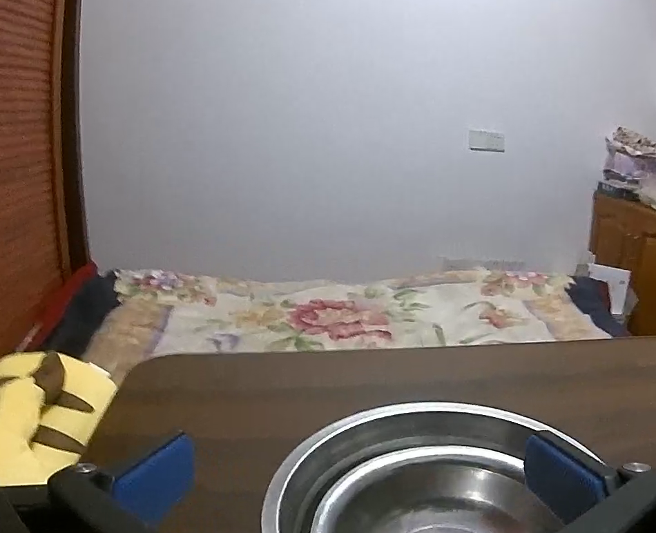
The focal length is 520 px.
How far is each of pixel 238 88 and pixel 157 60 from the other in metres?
0.391

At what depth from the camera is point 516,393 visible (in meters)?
0.439

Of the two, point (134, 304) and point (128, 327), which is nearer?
point (128, 327)

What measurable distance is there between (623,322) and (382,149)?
1.270 meters

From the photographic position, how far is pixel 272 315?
51.74 inches

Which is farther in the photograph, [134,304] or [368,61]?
[368,61]

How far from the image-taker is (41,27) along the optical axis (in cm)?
99.1

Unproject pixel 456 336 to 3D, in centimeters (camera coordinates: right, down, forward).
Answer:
(30.4, 16.5, 119.5)

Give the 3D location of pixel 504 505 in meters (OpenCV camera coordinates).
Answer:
(0.094, 0.127, 0.243)

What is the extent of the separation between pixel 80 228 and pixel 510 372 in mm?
1170

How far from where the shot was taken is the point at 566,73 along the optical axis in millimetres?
2070

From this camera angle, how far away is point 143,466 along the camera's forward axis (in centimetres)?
11.3

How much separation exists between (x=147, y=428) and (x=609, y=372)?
1.467ft

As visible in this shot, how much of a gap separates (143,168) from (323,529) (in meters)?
2.161

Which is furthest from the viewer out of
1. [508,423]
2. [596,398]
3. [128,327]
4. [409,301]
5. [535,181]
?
[535,181]

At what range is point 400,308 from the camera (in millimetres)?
1361

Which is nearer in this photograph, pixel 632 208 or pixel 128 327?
pixel 128 327

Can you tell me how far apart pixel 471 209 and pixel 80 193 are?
1638mm

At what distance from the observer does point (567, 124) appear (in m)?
2.136

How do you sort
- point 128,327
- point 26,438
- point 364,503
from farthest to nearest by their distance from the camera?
point 128,327 > point 26,438 > point 364,503

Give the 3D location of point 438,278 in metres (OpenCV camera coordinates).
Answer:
(0.340, 0.036, 1.574)

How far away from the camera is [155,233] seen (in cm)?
223.0

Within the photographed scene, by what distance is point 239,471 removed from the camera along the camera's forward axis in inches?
13.50
